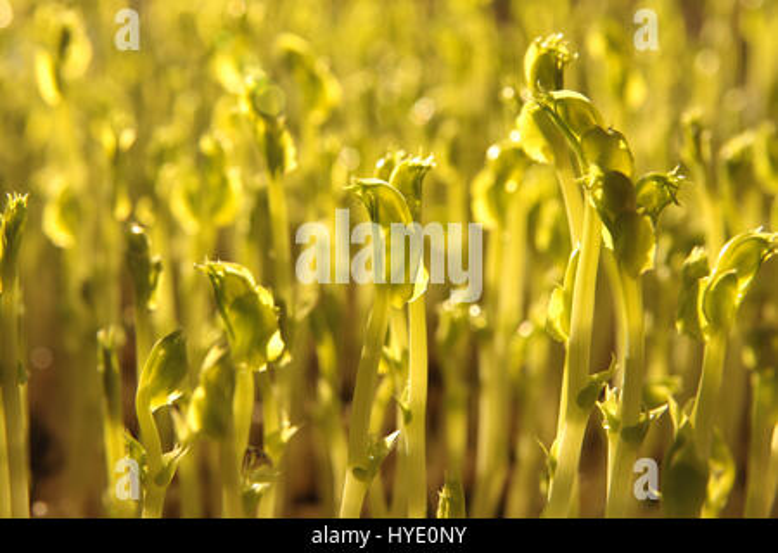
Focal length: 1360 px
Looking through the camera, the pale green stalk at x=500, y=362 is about 10.0 in away.
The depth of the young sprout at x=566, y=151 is 7.6 in.
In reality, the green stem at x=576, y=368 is 0.1 in wide.
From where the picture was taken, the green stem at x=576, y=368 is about 7.4 in away.
